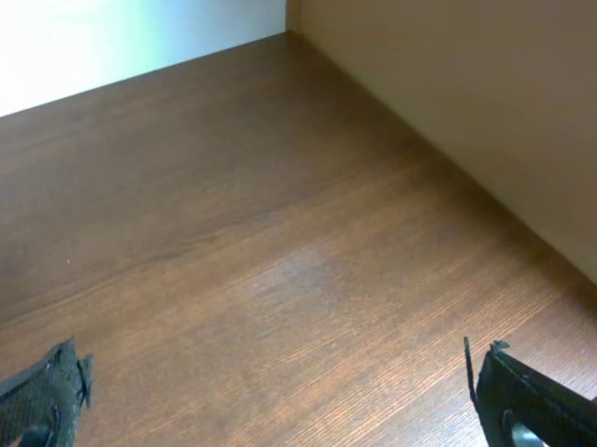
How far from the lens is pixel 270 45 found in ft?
2.730

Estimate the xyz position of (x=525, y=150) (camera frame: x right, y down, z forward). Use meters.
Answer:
(0.286, -0.092, 0.519)

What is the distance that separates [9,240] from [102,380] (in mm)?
249

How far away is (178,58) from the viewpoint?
77.0 cm

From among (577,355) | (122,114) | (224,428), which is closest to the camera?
(224,428)

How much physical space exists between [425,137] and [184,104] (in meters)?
0.414

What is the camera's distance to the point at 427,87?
0.616 m

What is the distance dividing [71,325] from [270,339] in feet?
0.747

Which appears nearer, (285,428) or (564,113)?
(285,428)

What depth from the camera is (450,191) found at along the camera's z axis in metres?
0.599

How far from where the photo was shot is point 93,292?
18.68 inches

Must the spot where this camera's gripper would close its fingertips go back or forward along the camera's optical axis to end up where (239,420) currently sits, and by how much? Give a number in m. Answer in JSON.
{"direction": "forward", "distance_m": 0.303}

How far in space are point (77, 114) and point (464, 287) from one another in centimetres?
66.3

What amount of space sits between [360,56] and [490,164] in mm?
304

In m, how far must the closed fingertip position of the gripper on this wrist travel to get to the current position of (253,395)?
0.351

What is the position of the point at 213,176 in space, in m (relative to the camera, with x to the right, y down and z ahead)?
(-0.128, -0.070, 0.599)

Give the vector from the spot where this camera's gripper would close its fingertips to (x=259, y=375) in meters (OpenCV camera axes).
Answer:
(-0.037, 0.126, 0.330)

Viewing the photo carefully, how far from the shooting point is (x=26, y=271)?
487 millimetres

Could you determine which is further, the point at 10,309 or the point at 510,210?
the point at 510,210

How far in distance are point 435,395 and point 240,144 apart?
44.4 cm

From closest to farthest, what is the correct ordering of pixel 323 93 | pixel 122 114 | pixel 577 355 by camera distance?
pixel 577 355
pixel 122 114
pixel 323 93

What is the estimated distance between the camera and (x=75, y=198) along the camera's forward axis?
1.845ft

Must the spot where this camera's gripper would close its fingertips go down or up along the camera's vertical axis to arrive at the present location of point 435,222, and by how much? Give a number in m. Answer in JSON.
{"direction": "up", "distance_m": 0.035}

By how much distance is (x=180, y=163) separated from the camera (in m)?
0.613

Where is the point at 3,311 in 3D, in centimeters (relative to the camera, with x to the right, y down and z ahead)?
(-34.5, 10.2, 45.4)

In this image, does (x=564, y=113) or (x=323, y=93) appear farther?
(x=323, y=93)

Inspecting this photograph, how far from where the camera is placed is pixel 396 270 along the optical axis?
0.512 metres
